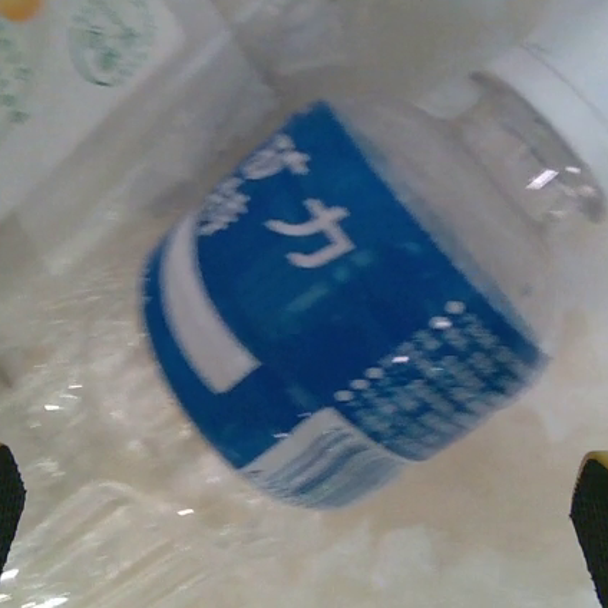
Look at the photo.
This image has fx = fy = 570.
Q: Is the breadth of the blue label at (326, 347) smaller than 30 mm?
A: nope
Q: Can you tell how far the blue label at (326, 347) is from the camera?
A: The distance from the camera to the blue label at (326, 347) comes out to 78 mm.
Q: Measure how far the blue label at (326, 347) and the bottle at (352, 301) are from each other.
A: Between the blue label at (326, 347) and the bottle at (352, 301), the distance is 7 mm.
